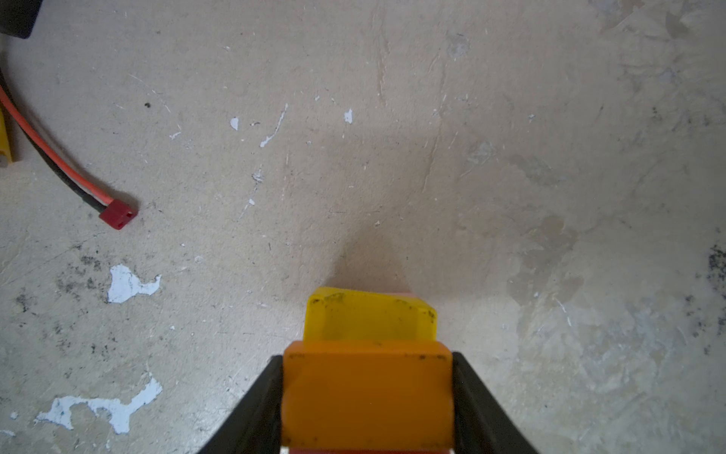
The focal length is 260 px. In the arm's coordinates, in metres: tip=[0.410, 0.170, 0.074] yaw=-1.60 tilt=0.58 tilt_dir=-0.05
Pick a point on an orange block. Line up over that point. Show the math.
Orange block: at (367, 396)
Spot straight below the gripper: (359, 371)
Gap right in the image ≈ 0.002 m
Gap up in the image ≈ -0.001 m
Image right, in the arm's axes = (cos(yaw), sin(yaw)) = (cos(-1.60), sin(-1.60)) = (-0.029, -1.000)
Image up, in the arm's axes = (-sin(yaw), cos(yaw)) = (1.000, -0.029)
Move = gap right · image right + gap up · image up = 0.002 · (-0.029, -1.000) + (-0.001) · (1.000, -0.029) = (-0.001, -0.002) m
Goal = tip + move = (0.410, 0.170) + (-0.001, -0.002) = (0.409, 0.168) m
Length of the move = √((-0.001)² + (-0.002)²) = 0.002 m
Lined up already (within 0.02 m)? 0.002 < 0.02, so yes
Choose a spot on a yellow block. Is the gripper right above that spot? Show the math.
Yellow block: at (369, 318)
Spot straight below the gripper: (359, 371)
Gap right in the image ≈ 0.005 m
Gap up in the image ≈ 0.012 m
Image right, in the arm's axes = (cos(yaw), sin(yaw)) = (cos(-1.60), sin(-1.60)) = (-0.029, -1.000)
Image up, in the arm's axes = (-sin(yaw), cos(yaw)) = (1.000, -0.029)
Move = gap right · image right + gap up · image up = 0.005 · (-0.029, -1.000) + 0.012 · (1.000, -0.029) = (0.012, -0.005) m
Goal = tip + move = (0.410, 0.170) + (0.012, -0.005) = (0.422, 0.165) m
Length of the move = √(0.012² + (-0.005)²) = 0.013 m
Lined up (within 0.02 m)? 0.013 < 0.02, so yes
